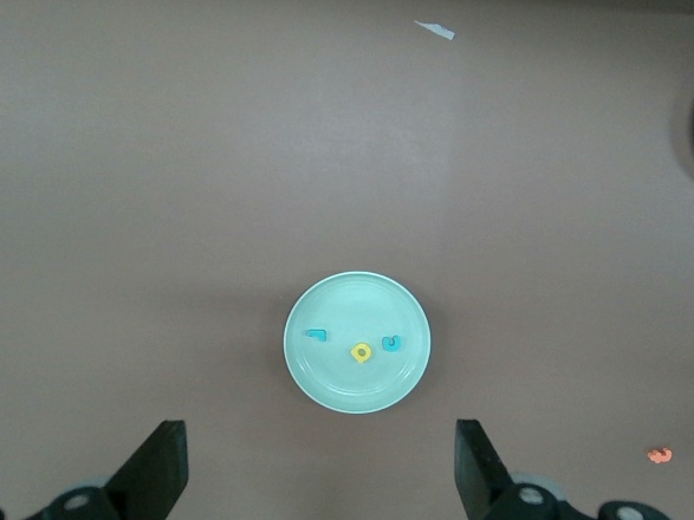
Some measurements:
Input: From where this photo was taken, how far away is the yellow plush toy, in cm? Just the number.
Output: No yellow plush toy visible
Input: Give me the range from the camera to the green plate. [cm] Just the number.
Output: 64.2
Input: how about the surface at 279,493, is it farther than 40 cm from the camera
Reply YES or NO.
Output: YES
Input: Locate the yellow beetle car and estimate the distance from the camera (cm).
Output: Not visible
